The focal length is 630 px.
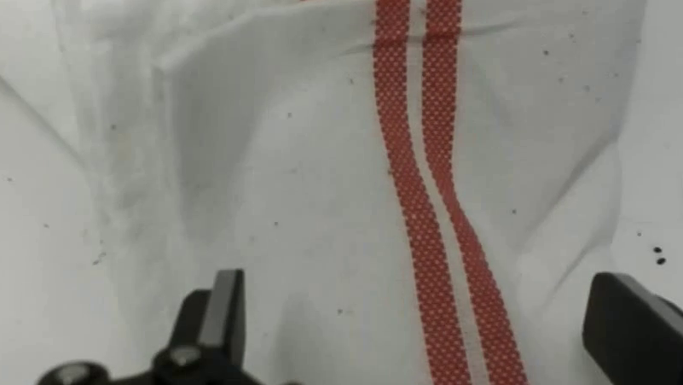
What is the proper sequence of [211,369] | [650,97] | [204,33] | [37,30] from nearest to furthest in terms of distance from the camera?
1. [211,369]
2. [204,33]
3. [37,30]
4. [650,97]

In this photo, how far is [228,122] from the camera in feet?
0.587

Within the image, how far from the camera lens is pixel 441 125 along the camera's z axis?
7.43 inches

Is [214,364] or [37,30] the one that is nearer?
[214,364]

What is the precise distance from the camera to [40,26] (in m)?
0.199

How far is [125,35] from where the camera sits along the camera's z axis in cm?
17.4

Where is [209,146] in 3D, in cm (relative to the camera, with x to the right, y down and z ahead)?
(-3.8, -1.3, 17.8)

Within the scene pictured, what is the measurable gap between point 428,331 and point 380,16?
0.090 m

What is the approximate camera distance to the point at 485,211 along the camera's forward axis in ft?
0.627

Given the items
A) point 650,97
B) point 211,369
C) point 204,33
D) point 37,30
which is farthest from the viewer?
point 650,97

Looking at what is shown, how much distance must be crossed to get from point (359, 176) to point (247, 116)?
0.121 ft

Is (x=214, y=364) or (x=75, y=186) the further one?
(x=75, y=186)

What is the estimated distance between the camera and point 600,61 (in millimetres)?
189

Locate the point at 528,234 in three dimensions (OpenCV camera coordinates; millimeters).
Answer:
(57, 13, 195)

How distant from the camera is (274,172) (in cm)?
18.4

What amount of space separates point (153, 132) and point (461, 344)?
4.13 inches

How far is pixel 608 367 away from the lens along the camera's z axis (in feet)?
0.507

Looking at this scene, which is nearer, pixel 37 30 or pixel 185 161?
pixel 185 161

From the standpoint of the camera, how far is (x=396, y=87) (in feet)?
0.611

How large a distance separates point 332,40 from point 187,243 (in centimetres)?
7.3

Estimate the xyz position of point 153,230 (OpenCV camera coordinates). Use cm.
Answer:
(-5.7, 1.1, 18.5)

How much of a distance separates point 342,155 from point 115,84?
6.8 centimetres
